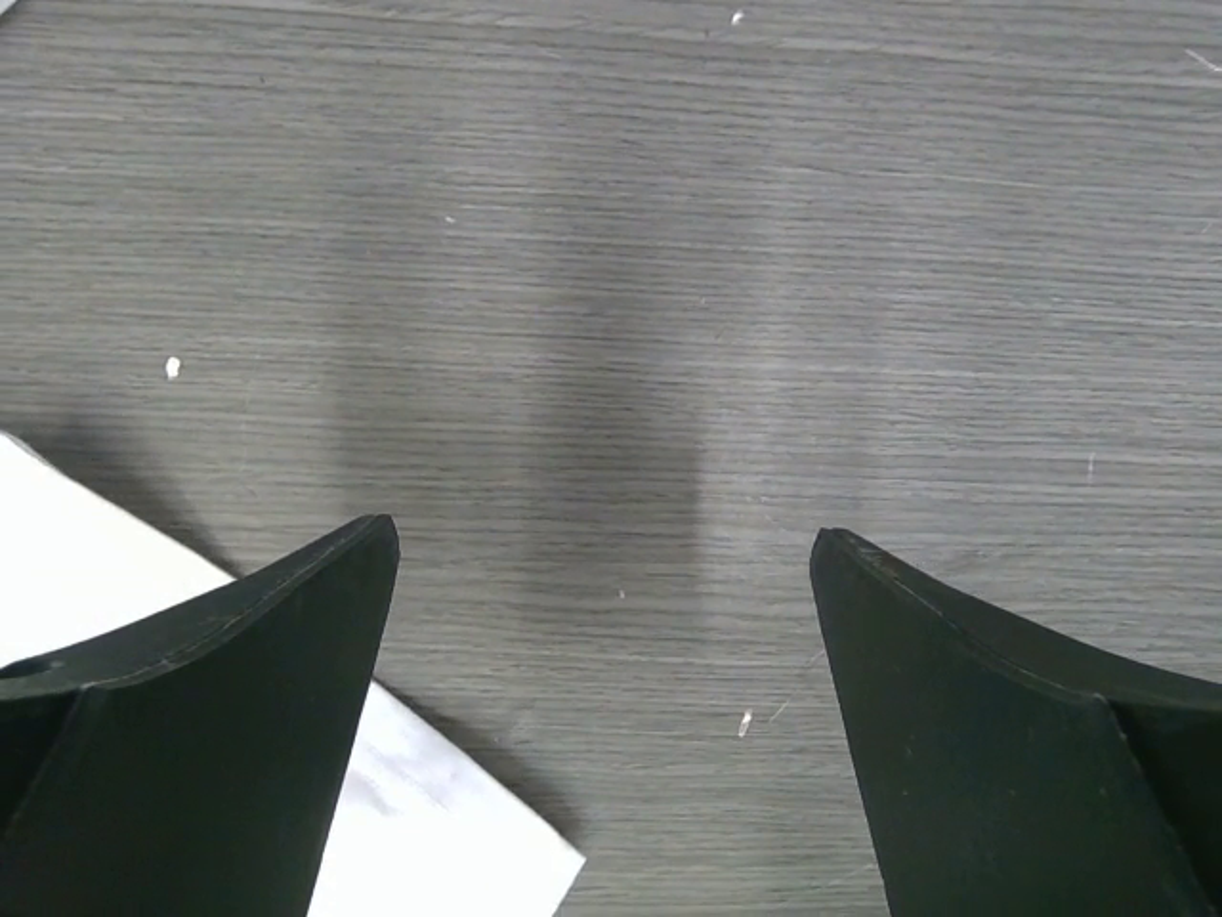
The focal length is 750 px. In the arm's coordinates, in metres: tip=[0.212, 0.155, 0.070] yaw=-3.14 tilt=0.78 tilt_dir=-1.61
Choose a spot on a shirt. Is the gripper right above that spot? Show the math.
Shirt: at (449, 831)
Going straight down, the gripper lands at: (594, 502)
Offset right in the picture ≈ -0.039 m
Offset up in the picture ≈ -0.089 m
Picture right, in the arm's axes = (cos(yaw), sin(yaw)) = (cos(-3.14), sin(-3.14)) = (-1.000, -0.002)
Picture up, in the arm's axes = (-sin(yaw), cos(yaw)) = (0.002, -1.000)
Move = offset right · picture right + offset up · picture up = -0.039 · (-1.000, -0.002) + (-0.089) · (0.002, -1.000) = (0.039, 0.089) m
Goal = tip + move = (0.212, 0.155) + (0.039, 0.089) = (0.251, 0.244) m
Distance to move = √(0.039² + 0.089²) = 0.097 m
Lined up (within 0.02 m)? 0.097 ≥ 0.02, so no
